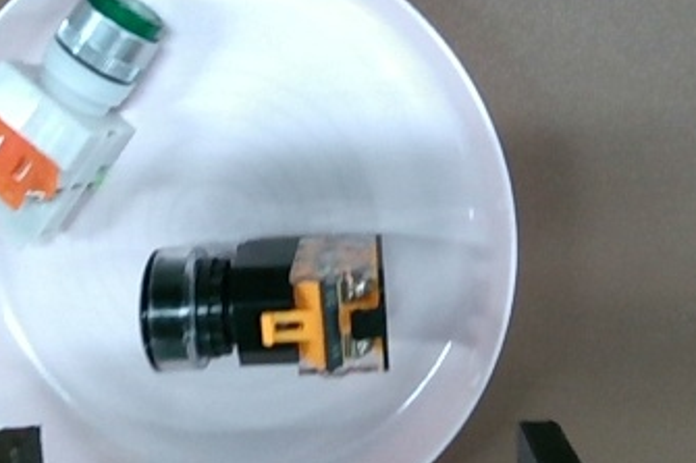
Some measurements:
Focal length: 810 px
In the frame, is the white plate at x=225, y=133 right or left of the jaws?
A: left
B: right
A: left
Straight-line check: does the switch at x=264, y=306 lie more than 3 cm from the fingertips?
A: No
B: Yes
B: Yes
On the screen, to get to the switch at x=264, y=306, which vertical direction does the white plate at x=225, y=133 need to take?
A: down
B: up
A: down
